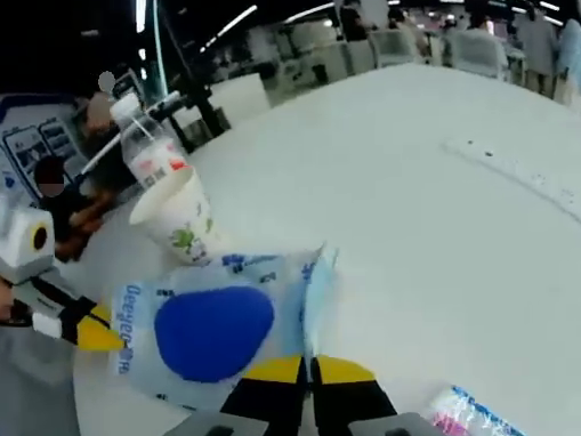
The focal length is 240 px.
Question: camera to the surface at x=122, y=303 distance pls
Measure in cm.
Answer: about 17.2 centimeters

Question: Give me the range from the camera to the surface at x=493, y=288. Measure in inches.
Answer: about 4.7 inches

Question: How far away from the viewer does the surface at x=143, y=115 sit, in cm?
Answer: about 19.4 centimeters

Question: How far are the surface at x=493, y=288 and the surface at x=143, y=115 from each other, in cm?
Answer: about 33.6 centimeters

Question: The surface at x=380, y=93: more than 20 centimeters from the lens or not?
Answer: yes

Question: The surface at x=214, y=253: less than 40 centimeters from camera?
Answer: yes

